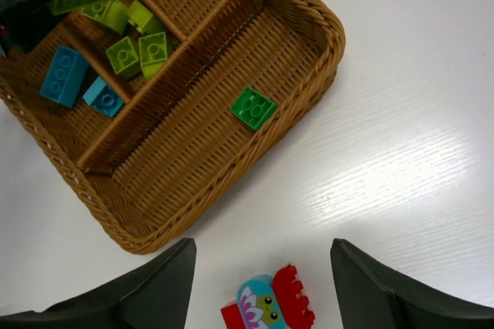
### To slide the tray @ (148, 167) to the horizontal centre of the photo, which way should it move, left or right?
Right

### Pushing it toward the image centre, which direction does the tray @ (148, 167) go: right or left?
Right

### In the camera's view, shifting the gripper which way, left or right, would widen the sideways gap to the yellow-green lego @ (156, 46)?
Right

